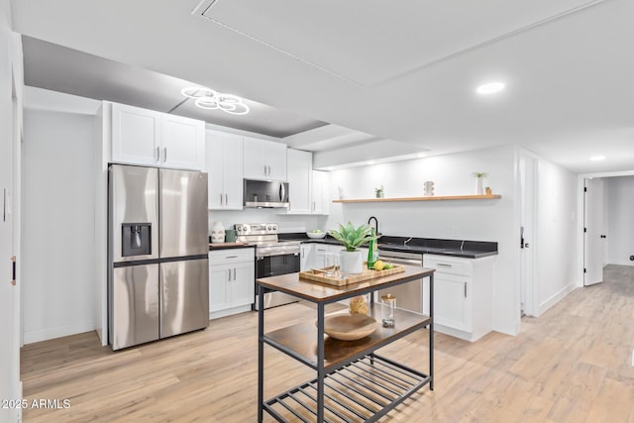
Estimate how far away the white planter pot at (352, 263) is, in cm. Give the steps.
Edge pixels: (351, 251), (351, 274)
Physical size ≈ 16.3 cm
Apparent size = 274 − 251 = 23 px
Focal length ≈ 330 px
Distance = focal length × physical size / apparent size = 330 × 16.3 / 23 = 233.9 cm
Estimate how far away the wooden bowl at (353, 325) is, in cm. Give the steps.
Edge pixels: (324, 323), (376, 329)
Physical size ≈ 36.5 cm
Apparent size = √((376 − 324)² + (329 − 323)²) = 52 px
Distance = focal length × physical size / apparent size = 330 × 36.5 / 52 = 231.6 cm
